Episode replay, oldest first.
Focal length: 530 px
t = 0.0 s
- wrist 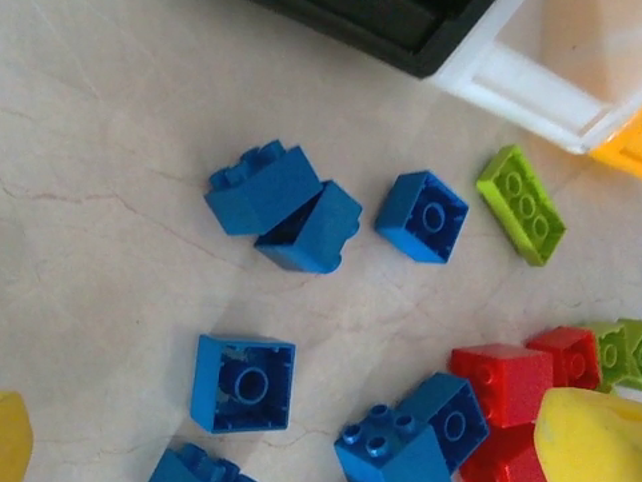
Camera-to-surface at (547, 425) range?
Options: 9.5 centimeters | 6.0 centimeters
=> 9.5 centimeters
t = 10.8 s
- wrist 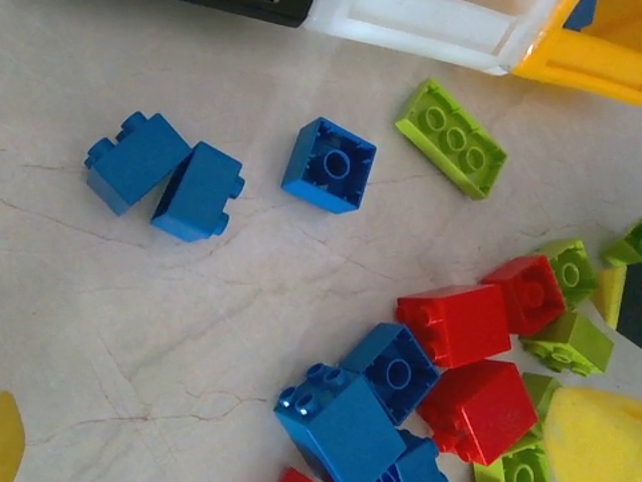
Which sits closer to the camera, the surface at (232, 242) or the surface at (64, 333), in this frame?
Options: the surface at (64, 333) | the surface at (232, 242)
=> the surface at (64, 333)
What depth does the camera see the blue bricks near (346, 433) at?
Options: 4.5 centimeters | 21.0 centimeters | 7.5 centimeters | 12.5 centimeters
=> 21.0 centimeters
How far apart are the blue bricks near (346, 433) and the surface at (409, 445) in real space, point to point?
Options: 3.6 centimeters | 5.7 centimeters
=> 3.6 centimeters
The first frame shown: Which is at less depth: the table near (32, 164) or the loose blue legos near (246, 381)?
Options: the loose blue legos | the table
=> the table
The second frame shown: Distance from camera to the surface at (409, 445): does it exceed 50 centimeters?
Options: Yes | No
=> No
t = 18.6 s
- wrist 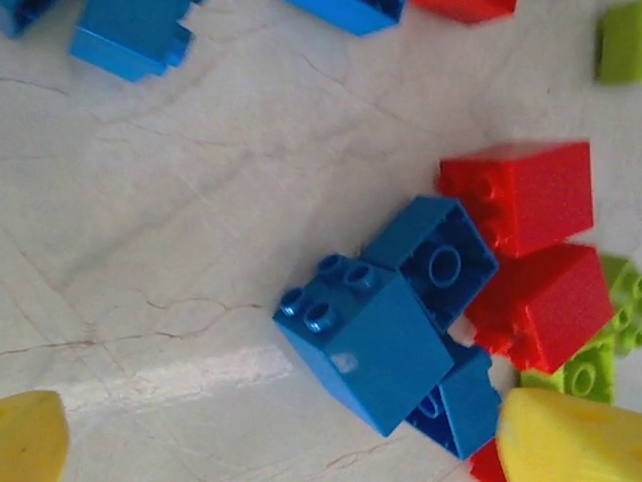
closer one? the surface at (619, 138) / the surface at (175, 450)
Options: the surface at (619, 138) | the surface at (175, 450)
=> the surface at (175, 450)
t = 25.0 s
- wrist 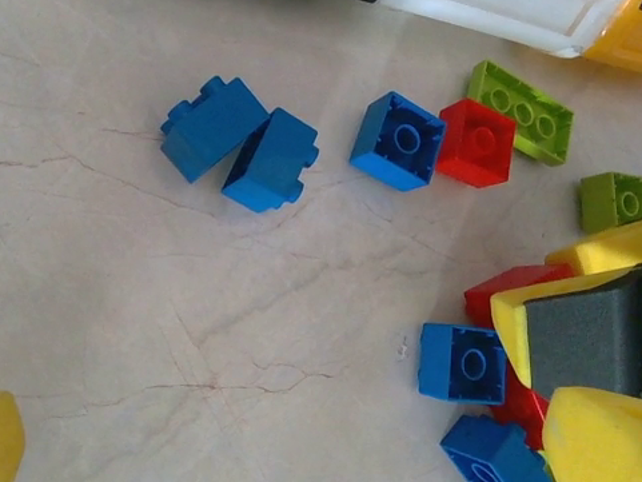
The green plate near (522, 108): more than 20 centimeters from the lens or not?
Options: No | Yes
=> Yes
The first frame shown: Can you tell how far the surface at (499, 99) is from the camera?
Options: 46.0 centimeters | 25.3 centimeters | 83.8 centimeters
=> 25.3 centimeters
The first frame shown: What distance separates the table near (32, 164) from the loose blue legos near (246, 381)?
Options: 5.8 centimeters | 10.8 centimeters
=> 10.8 centimeters
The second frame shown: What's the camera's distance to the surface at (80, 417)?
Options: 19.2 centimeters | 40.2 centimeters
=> 19.2 centimeters
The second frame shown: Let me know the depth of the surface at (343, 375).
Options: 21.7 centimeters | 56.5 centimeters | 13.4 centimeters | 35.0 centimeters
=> 21.7 centimeters
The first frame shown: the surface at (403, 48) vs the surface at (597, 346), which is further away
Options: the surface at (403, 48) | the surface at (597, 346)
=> the surface at (597, 346)
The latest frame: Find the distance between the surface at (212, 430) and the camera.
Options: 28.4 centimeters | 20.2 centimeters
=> 20.2 centimeters
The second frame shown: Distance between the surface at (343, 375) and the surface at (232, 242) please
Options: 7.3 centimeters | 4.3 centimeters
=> 7.3 centimeters
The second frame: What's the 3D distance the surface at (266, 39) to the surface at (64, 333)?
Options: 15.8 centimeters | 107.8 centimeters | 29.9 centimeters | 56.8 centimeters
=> 15.8 centimeters
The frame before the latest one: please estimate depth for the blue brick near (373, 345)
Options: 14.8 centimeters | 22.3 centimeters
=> 14.8 centimeters
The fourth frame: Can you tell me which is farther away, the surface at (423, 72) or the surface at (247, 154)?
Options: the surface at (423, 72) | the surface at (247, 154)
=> the surface at (423, 72)
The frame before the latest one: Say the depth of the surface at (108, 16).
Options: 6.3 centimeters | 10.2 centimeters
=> 10.2 centimeters
